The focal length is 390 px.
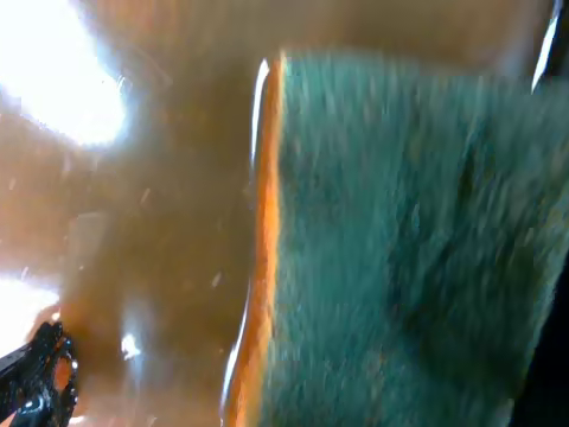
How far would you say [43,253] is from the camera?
8.8 centimetres

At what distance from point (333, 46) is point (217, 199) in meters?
0.043

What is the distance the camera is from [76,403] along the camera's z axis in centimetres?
9.8

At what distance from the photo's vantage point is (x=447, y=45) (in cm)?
8.7

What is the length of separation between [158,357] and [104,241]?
3.3 centimetres

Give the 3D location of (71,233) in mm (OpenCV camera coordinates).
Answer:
(-50, 5, 88)

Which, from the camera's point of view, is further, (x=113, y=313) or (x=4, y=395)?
(x=113, y=313)

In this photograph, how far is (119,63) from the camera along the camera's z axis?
0.080m

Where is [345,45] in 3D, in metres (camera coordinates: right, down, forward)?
(0.013, -0.037, 0.084)

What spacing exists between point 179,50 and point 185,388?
0.083 m

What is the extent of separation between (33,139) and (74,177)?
1.1cm

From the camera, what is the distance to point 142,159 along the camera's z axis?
8.6 centimetres

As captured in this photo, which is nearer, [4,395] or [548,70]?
[4,395]

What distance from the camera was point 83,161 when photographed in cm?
8.4

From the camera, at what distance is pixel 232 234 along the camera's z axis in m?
0.092

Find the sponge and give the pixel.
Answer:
(421,237)

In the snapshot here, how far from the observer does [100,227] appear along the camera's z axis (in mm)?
88
